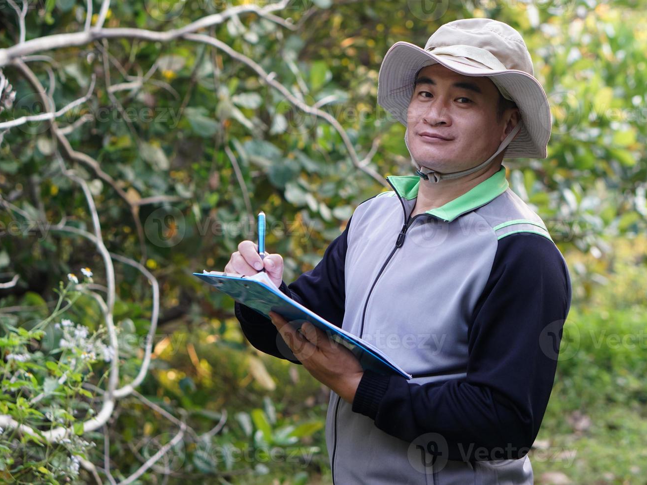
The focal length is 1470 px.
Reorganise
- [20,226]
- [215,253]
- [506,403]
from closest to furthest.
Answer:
[506,403] → [20,226] → [215,253]

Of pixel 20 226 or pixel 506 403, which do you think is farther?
pixel 20 226

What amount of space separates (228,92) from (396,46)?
269 centimetres

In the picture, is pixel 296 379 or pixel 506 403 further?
pixel 296 379

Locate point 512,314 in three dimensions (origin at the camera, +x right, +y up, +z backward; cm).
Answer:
(32, -12, -246)

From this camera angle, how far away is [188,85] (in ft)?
18.7

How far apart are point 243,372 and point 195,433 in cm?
198

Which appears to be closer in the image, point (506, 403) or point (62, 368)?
point (506, 403)

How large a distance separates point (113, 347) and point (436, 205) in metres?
1.31

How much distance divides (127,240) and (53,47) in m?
1.61

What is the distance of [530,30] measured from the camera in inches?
300

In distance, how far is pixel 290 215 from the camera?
19.3 feet

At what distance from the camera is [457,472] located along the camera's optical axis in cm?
264

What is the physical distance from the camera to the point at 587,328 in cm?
1088

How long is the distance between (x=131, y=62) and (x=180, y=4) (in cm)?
31

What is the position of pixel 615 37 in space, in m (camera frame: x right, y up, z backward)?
(1.49, 1.05, -7.51)

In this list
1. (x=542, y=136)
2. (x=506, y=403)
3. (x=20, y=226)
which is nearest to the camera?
(x=506, y=403)

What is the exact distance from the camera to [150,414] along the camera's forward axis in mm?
5957

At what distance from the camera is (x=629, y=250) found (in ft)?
44.5

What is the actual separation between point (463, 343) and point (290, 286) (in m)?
0.79

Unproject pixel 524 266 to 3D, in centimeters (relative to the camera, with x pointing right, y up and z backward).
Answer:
(34, -4, -249)

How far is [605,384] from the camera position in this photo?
967cm

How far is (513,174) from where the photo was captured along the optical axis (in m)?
6.58
